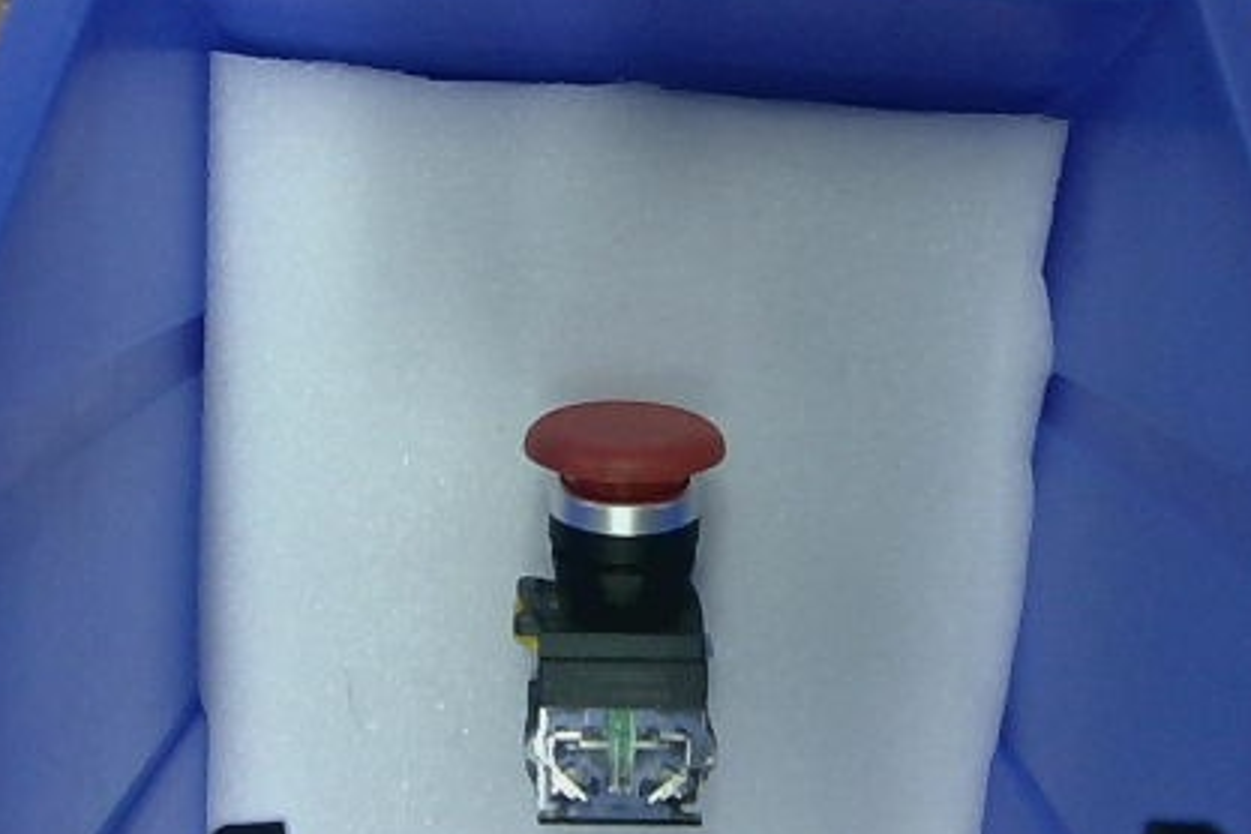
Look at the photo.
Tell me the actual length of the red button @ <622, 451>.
3.6cm
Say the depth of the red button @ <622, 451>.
25.2cm
